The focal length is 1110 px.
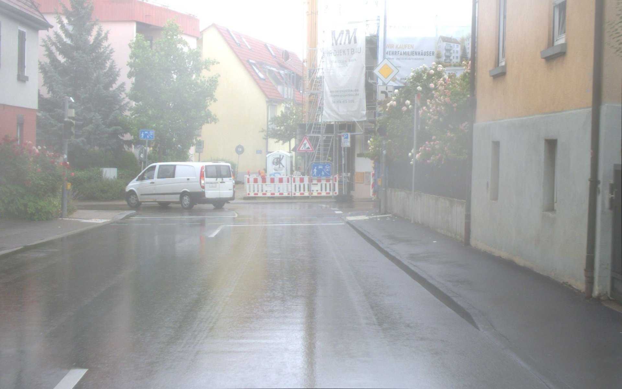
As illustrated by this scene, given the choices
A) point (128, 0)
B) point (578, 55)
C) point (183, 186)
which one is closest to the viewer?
point (578, 55)

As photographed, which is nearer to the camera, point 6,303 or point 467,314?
point 467,314

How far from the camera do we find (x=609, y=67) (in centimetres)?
1164

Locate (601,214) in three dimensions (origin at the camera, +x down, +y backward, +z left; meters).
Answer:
(0.25, -11.69, -3.08)

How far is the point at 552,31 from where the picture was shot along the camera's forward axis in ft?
48.0

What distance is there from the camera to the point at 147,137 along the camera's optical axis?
54025 millimetres

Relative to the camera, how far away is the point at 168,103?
181 ft

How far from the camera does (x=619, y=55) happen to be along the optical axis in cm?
1151

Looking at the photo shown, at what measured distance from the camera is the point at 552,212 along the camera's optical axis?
559 inches

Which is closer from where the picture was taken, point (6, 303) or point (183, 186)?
point (6, 303)

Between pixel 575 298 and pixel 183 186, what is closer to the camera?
pixel 575 298

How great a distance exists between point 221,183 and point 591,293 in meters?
31.6

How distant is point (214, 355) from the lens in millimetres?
9298

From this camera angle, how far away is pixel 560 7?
558 inches

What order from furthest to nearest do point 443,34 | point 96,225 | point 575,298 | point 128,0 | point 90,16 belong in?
point 128,0 → point 90,16 → point 443,34 → point 96,225 → point 575,298

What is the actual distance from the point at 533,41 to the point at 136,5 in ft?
162

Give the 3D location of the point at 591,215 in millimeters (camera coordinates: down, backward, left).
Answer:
(280, -12477, -3176)

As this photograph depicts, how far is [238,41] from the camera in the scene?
7675 centimetres

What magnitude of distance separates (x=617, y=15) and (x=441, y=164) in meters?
13.2

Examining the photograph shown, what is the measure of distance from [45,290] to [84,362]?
2382 cm

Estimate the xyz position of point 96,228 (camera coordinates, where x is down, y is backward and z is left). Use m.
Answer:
(0.98, -28.91, 5.54)

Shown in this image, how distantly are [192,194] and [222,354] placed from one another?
34.9 meters

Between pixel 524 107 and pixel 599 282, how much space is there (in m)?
4.95
